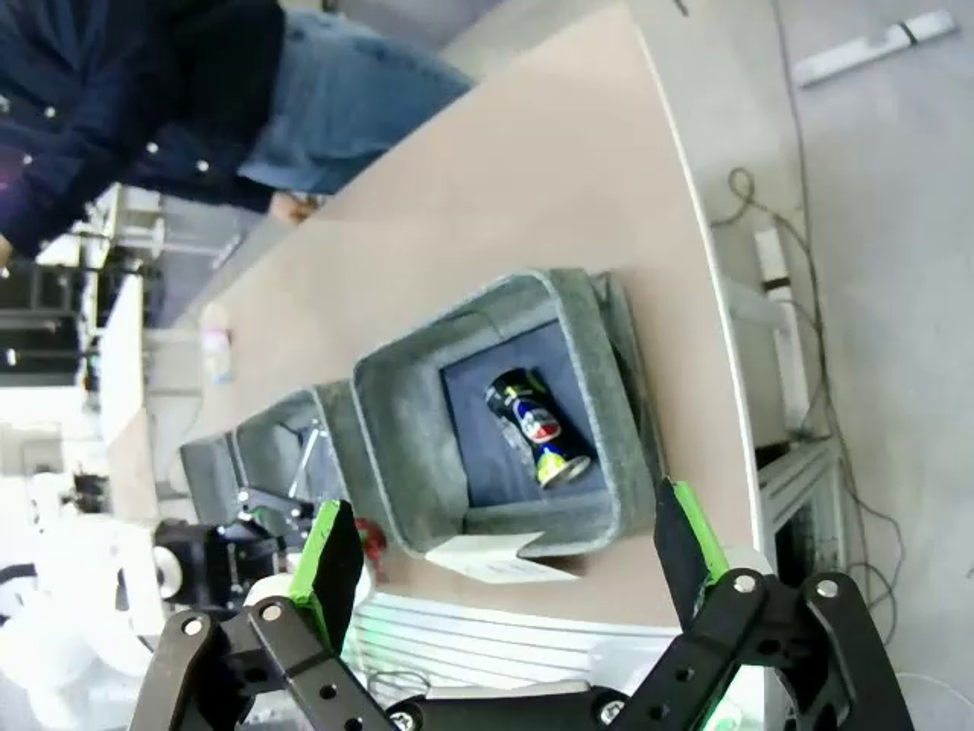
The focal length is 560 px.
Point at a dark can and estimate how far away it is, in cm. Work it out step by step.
Position in the image: (519, 396)
Opposite edges: (504, 374), (573, 478)
Size in pixels = √((573 - 504)² + (478 - 374)²) = 125 px
Physical size ≈ 11.6 cm
Distance = focal length · physical size / size in pixels = 560 · 11.6 / 125 = 52.0 cm
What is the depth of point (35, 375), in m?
4.028
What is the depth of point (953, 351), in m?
0.803
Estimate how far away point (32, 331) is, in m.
3.998
